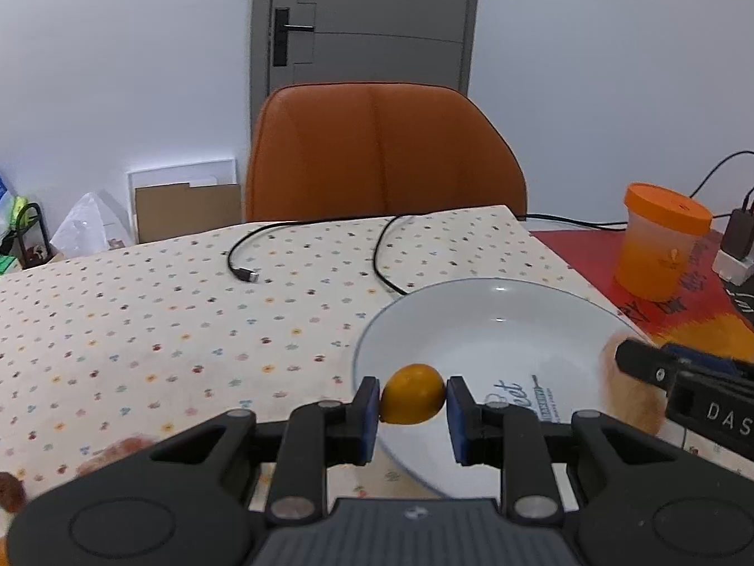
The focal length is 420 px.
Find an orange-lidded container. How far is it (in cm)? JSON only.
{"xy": [665, 223], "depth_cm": 34.0}
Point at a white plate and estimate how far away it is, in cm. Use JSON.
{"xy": [520, 342], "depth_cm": 29.7}
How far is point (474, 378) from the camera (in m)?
0.27
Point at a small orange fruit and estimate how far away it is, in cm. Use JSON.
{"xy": [414, 389], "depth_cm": 14.0}
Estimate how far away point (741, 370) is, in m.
0.16
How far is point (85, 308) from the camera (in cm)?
29.3
